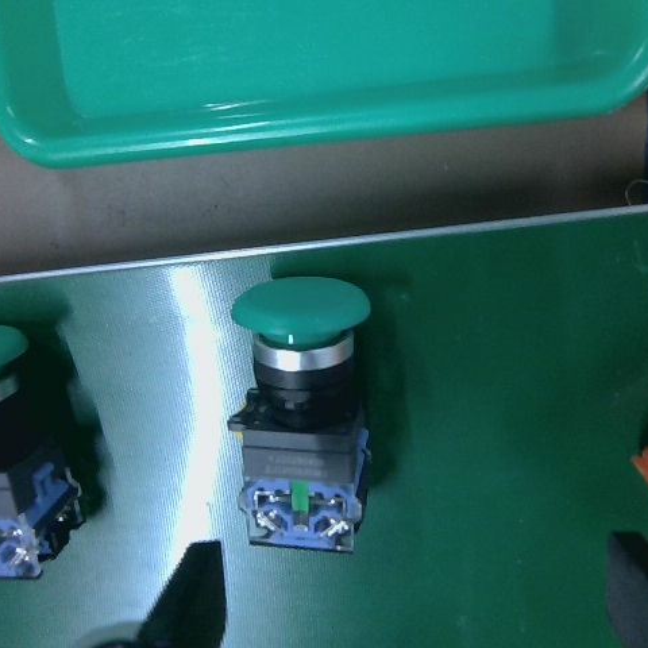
> Homework: given the wrist camera view, must the robot's hand move up or down to point directly at the green-capped push-button at x=300, y=313? Answer in JSON.
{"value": "up"}
> How far is the green-capped push-button at x=300, y=313 laterally from where the fingertips are, in centimetres? Answer in JSON. Count left as positive.
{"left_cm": 2.9}
> find the forward offset of the green-capped push-button at x=300, y=313 from the fingertips along the gripper's pointing direction
[centimetres] Answer in JSON.
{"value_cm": 1.3}
